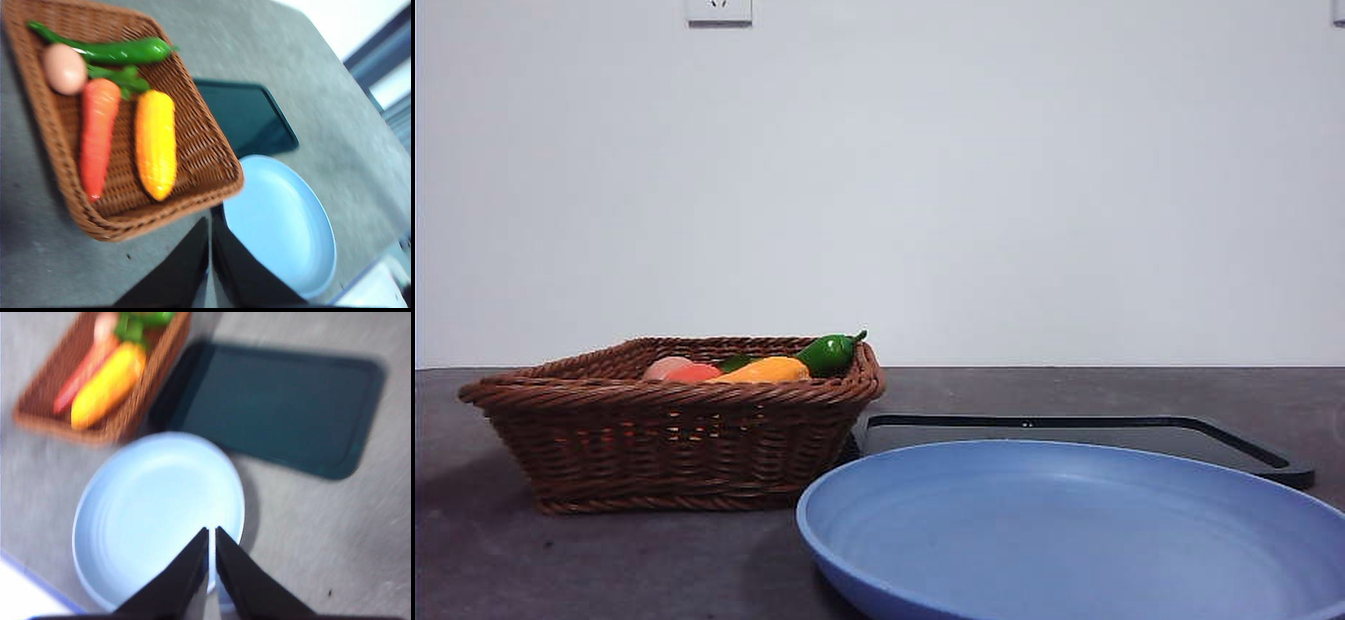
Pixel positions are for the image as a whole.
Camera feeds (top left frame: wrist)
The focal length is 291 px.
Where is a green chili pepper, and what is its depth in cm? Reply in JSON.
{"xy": [121, 51], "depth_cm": 37.9}
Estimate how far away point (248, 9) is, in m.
0.82
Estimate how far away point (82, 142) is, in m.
0.29
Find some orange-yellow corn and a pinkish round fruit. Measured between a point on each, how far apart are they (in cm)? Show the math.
Orange-yellow corn: at (155, 145), depth: about 31.6 cm
Pinkish round fruit: at (65, 69), depth: about 31.3 cm
Gap in the image plane: about 12.5 cm
Depth gap = 31.6 - 31.3 = 0.3 cm
Total distance = sqrt(gap in the image plane^2 + depth gap^2) = sqrt(12.5^2 + 0.3^2) = 12.5 cm
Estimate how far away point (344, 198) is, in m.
0.57
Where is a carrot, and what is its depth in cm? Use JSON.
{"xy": [96, 141], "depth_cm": 29.5}
